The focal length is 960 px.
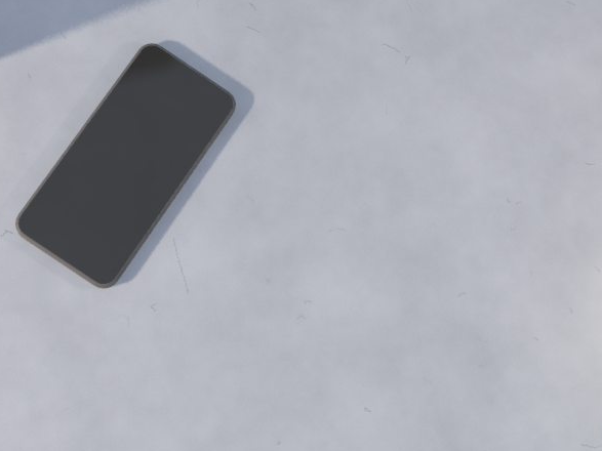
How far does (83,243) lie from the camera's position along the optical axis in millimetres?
570

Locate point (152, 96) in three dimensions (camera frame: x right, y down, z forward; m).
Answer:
(-0.092, -0.080, 0.593)

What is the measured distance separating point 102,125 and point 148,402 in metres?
0.170

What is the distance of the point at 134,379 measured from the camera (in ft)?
1.870

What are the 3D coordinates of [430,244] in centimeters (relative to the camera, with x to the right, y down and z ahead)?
(8.2, 1.2, 62.0)

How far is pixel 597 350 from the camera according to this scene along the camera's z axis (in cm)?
62.9

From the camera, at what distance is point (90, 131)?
1.909 ft

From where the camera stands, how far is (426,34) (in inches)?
25.35

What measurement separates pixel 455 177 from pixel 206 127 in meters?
0.165

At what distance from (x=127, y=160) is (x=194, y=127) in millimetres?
46

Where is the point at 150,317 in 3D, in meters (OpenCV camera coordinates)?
(-0.091, 0.055, 0.578)

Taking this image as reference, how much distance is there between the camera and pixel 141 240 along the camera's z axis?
57.7 cm

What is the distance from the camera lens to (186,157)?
59.0cm

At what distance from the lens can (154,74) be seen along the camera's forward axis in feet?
1.954

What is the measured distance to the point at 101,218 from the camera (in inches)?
22.60
